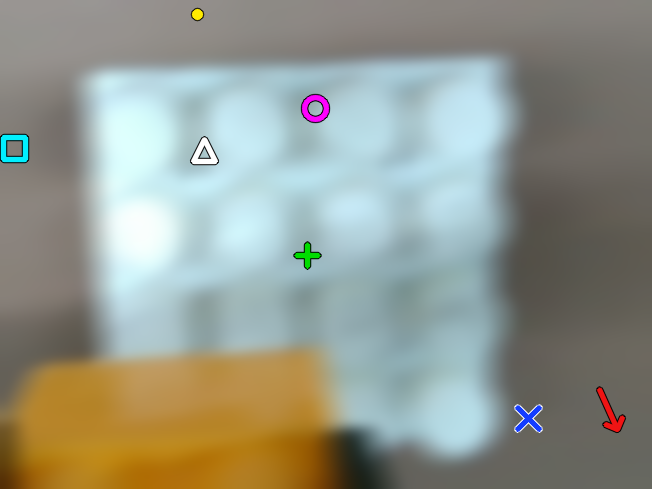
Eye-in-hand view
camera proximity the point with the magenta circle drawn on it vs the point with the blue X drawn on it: point with the magenta circle drawn on it
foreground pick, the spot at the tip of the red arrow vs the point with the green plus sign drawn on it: point with the green plus sign drawn on it
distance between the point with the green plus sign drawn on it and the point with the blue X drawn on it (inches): 4.2
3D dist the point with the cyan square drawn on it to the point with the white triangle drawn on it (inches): 2.4
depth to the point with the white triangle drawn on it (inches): 10.2
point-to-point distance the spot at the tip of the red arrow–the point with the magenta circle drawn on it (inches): 6.6
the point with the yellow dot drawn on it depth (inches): 10.1
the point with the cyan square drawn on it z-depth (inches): 10.3
